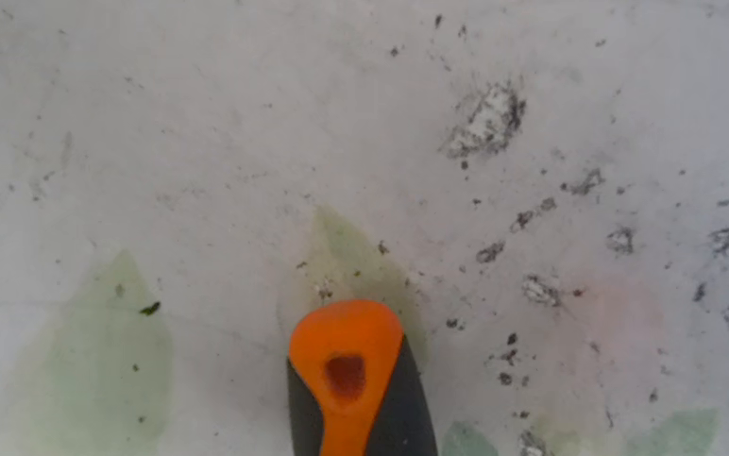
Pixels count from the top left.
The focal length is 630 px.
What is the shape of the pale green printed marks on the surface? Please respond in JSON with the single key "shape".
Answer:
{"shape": "leaf-like"}
Estimate the distance from the camera to the point at (x=79, y=435). Tell me briefly.
Answer:
Roughly 13.0 cm from the viewpoint.
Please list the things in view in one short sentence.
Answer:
An orange and black object lies over a pale, worn surface with faded green leaf-like prints, a faint pink patch and scattered dark specks and scuffs.
Is the point at (x=469, y=399) further away from the camera than the point at (x=322, y=413)?
Answer:
yes
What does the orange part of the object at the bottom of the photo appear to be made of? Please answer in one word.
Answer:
Plastic
What's the depth of the point at (x=675, y=359) in this frame? Tell me briefly.
Answer:
The camera is 12.9 cm from the point at (x=675, y=359).
Estimate the camera's range to the counter located at (x=149, y=21). Tell me briefly.
Answer:
That's 12.5 cm.
